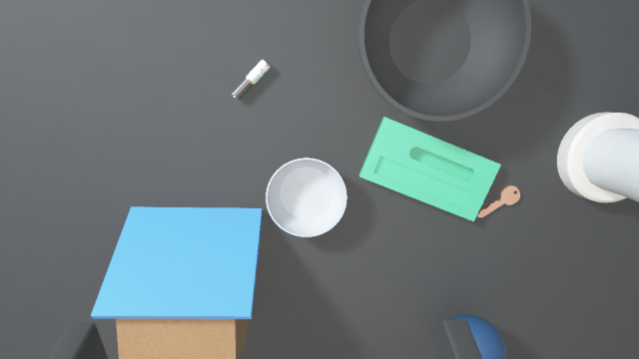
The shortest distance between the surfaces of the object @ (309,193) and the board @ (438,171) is 0.8 inches.
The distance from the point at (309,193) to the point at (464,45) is 8.2 inches.
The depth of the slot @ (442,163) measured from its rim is 0.4 inches.
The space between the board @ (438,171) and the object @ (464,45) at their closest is 0.8 inches.
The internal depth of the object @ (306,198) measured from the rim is 0.9 inches.
